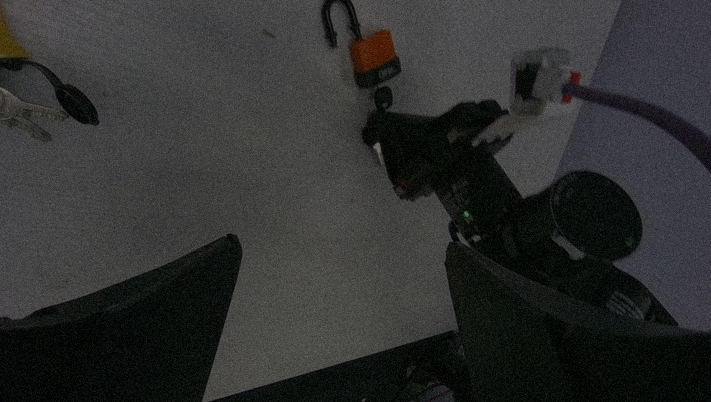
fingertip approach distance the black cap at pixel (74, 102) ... 8.7 centimetres
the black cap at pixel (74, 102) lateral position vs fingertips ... left by 15.1 centimetres
